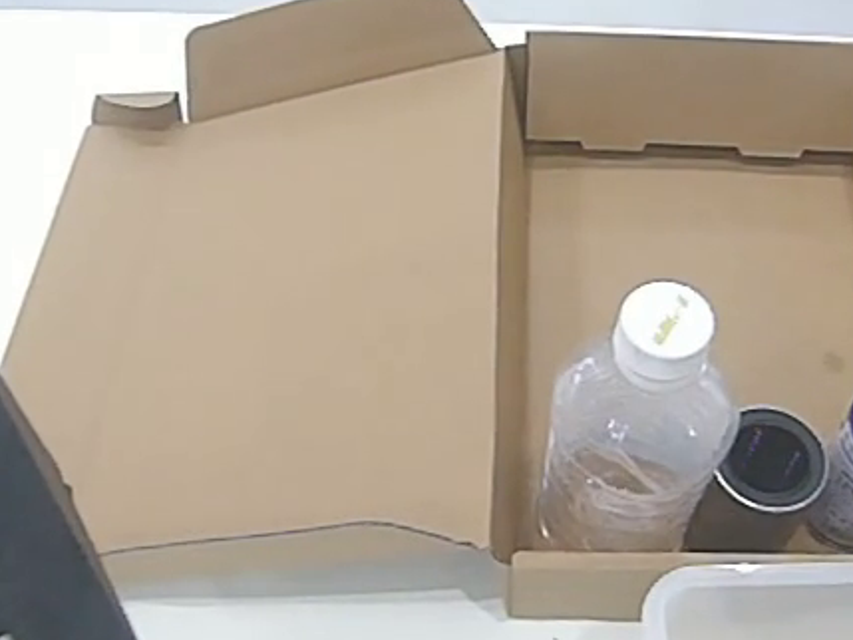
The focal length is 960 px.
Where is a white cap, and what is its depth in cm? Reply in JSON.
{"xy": [667, 328], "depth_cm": 29.7}
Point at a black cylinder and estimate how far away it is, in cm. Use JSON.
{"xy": [772, 474], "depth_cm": 41.1}
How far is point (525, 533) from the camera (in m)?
0.45
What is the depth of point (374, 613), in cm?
43.5
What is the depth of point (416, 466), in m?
0.41
